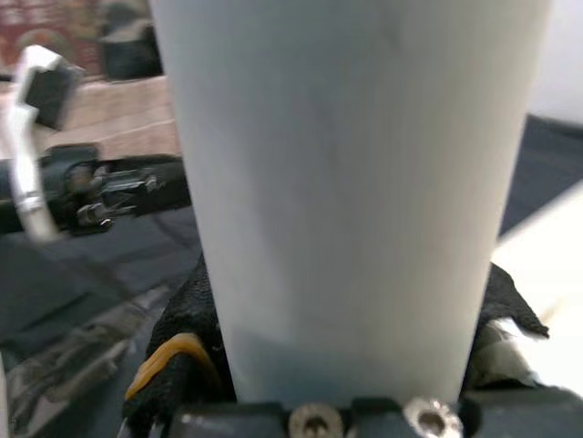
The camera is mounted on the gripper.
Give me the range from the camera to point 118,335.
10 in
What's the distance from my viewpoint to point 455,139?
2 in
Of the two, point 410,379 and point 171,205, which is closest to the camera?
Point 410,379
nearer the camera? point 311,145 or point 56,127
Point 311,145
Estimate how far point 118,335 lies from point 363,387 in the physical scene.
9 in
